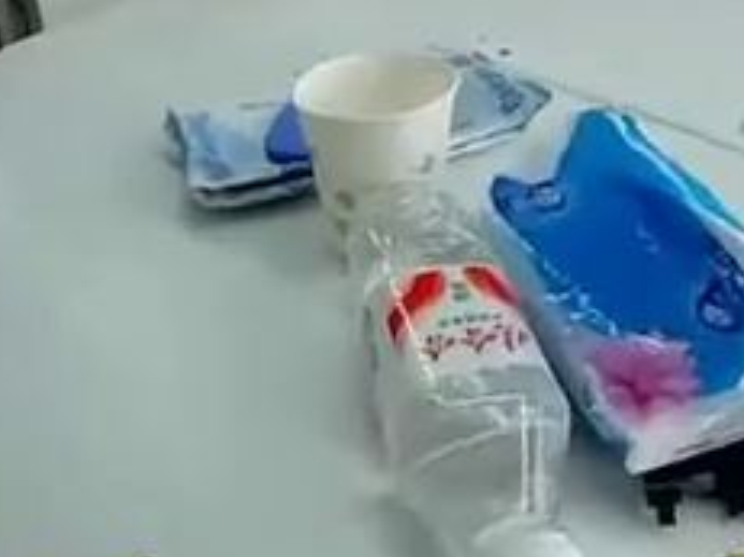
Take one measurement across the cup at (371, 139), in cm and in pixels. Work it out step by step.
Actual span ≈ 6.4 cm
Endpoints: (310, 157), (453, 117)
Span in pixels = sqrt((453 - 310)^2 + (157 - 117)^2) = 148 px
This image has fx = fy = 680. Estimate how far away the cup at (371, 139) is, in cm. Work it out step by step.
Distance from the camera = focal length * actual span / span in pixels = 680 * 6.4 / 148 = 29.4 cm
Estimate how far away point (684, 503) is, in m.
0.219
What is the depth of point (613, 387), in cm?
21.4
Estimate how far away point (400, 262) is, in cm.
24.2
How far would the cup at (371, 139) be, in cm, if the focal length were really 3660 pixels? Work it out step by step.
Distance from the camera = focal length * actual span / span in pixels = 3660 * 6.4 / 148 = 158.3 cm
